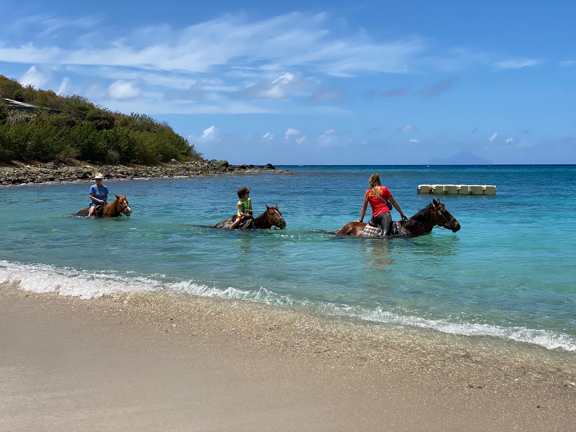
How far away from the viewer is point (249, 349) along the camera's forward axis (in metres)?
4.39

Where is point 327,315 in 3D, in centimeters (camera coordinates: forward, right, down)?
(542, 46, 115)

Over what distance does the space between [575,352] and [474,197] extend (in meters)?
26.7

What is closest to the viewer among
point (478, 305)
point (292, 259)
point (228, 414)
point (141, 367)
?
point (228, 414)

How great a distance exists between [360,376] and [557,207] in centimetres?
2172

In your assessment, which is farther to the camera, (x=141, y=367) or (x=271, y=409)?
(x=141, y=367)

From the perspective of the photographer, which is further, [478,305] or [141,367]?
[478,305]

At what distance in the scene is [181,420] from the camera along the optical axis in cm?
312

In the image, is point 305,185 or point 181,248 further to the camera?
point 305,185

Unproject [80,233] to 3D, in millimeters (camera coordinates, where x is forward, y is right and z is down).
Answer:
(12188, -5389, 450)

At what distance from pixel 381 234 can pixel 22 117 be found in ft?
179

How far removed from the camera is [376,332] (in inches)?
190

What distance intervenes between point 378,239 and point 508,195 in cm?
2489

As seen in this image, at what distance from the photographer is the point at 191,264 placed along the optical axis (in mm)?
8352

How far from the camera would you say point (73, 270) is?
768 cm

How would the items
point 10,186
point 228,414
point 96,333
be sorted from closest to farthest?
point 228,414
point 96,333
point 10,186

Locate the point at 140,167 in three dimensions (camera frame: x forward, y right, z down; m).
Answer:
(63.00, -19.88, -6.52)

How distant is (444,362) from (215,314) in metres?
2.60

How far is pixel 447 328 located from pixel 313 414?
232 centimetres

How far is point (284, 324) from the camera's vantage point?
5109 millimetres

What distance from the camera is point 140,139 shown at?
67.1 metres

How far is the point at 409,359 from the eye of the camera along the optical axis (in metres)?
4.14

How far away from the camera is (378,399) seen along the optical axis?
3.41 meters
